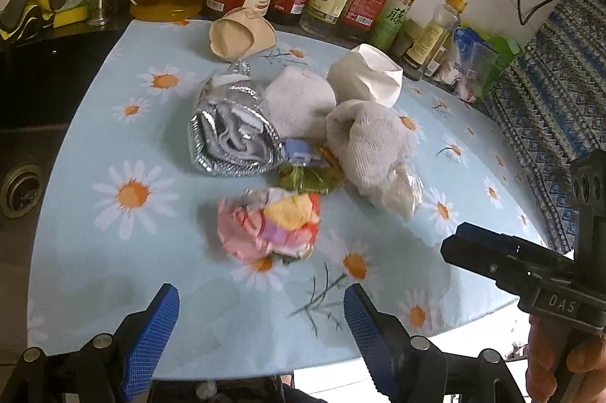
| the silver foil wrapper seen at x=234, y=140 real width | 0.054m |
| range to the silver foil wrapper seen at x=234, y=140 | 0.172m |
